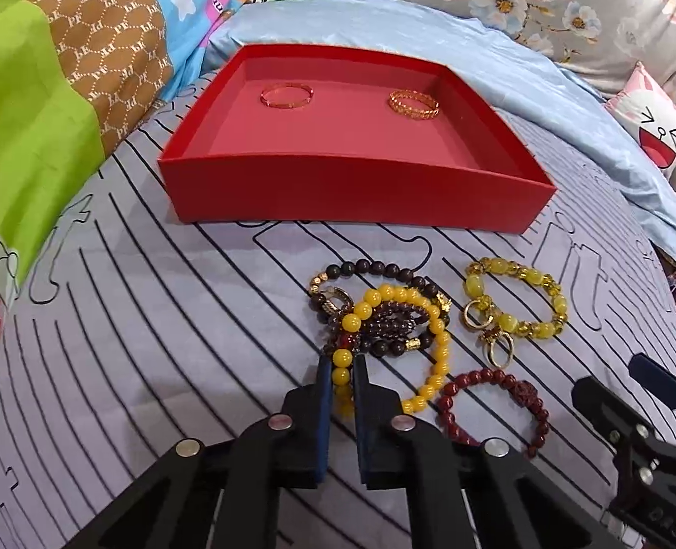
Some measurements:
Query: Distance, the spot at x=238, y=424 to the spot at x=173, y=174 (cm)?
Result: Roughly 12.7 cm.
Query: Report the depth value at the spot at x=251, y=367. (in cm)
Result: Somewhere near 13.1 cm.
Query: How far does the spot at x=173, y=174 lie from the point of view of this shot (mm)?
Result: 136 mm or so.
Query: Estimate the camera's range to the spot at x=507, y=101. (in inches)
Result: Roughly 13.4 in.
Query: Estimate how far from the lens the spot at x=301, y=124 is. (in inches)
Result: Looks like 9.5 in.
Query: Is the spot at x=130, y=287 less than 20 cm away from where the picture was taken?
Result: yes
